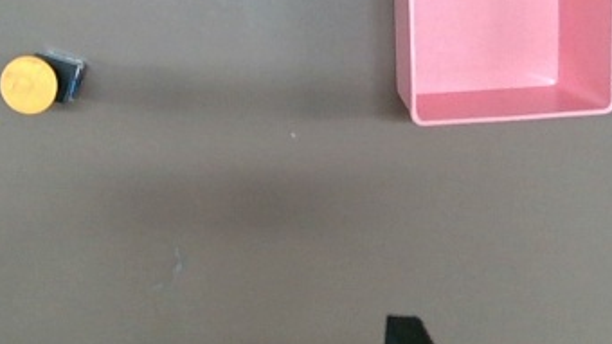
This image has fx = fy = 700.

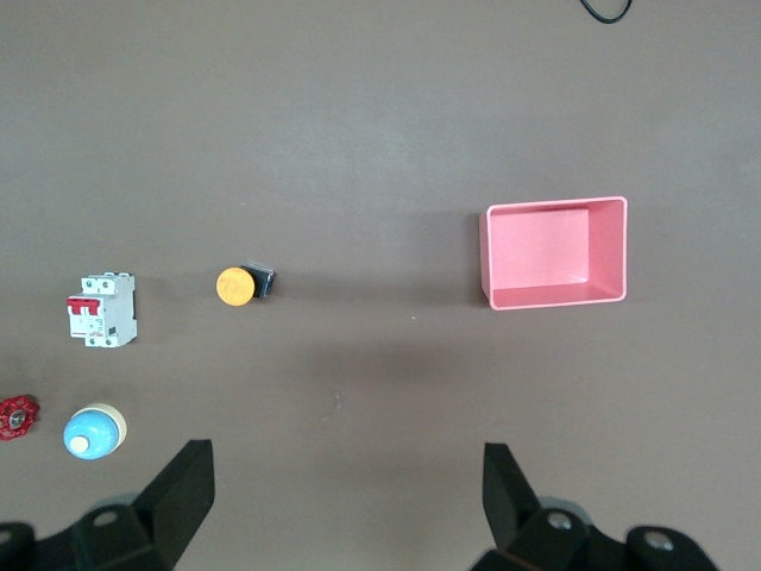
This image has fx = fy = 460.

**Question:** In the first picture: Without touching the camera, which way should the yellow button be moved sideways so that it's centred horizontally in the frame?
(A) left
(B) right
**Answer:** B

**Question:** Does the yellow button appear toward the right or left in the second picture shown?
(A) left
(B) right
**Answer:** A

